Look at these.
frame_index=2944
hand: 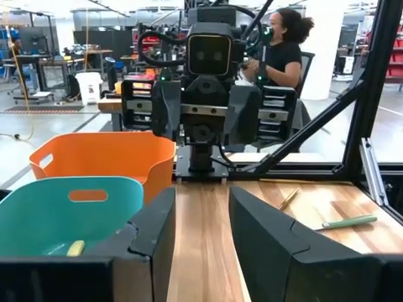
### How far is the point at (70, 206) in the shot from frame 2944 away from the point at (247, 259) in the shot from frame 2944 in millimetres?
403

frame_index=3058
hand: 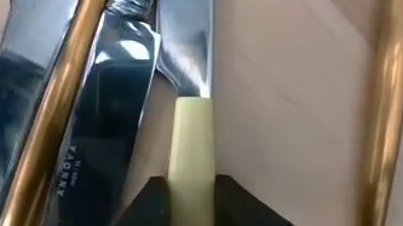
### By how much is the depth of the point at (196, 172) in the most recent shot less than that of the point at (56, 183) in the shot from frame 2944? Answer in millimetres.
307

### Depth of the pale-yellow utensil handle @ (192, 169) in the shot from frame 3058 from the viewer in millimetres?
97

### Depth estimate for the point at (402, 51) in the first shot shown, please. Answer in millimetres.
5483

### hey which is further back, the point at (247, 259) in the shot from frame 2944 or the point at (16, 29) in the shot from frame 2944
point at (16, 29) in the shot from frame 2944

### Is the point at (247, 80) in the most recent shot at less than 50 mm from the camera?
No

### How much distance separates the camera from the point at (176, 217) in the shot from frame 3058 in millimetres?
94

